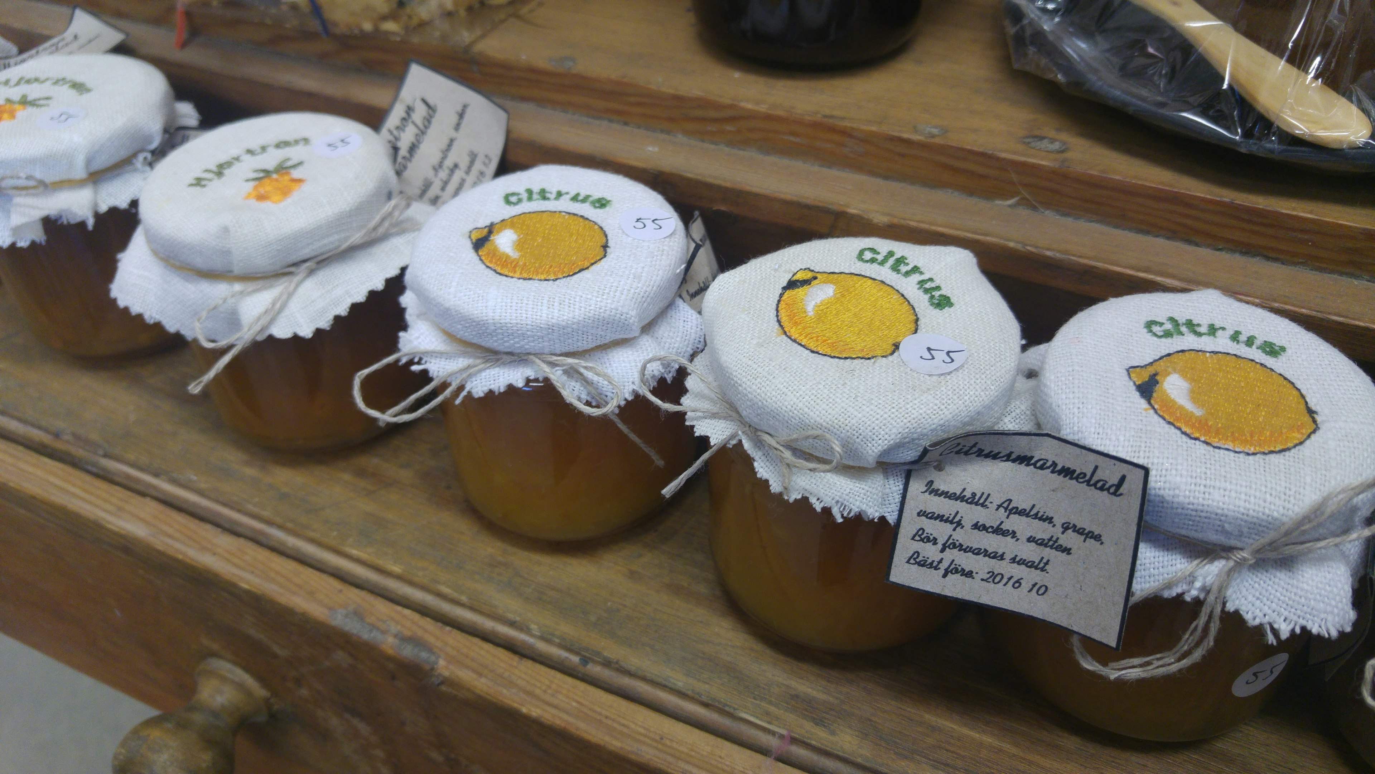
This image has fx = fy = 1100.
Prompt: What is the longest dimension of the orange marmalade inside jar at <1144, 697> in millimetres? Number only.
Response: 71

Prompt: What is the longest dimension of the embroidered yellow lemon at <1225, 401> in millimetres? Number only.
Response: 48

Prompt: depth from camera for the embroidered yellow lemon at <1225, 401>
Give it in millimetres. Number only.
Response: 266

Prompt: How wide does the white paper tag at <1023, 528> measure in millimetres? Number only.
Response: 58

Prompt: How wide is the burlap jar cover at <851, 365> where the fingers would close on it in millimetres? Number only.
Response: 86

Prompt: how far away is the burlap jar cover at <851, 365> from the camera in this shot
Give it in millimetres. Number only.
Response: 272

